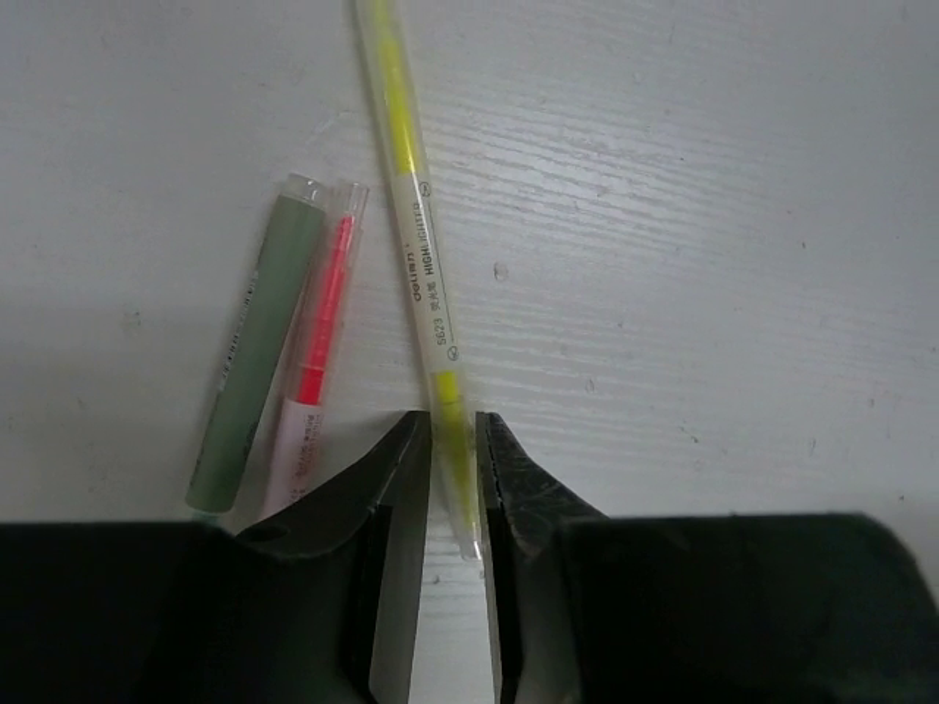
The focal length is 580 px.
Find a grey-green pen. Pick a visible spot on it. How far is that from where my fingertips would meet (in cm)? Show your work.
Where the fingertips would meet: pixel (450, 423), depth ~ 14.9 cm
Grey-green pen: pixel (295, 228), depth ~ 13.7 cm
Forward = object depth - fingertip depth = 13.7 - 14.9 = -1.2 cm
Right of the fingertips ~ -3.7 cm
Down from the fingertips ~ -4.8 cm
Straight-line distance = sqrt(forward**2 + right**2 + down**2) = sqrt((-1.2)**2 + (-3.7)**2 + (-4.8)**2) = 6.2 cm
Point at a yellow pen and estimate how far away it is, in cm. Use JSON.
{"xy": [396, 106], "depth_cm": 13.9}
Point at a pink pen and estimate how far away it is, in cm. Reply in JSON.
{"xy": [320, 308], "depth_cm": 14.1}
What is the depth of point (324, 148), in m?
0.138
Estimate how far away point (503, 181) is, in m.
0.149
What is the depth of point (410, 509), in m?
0.107
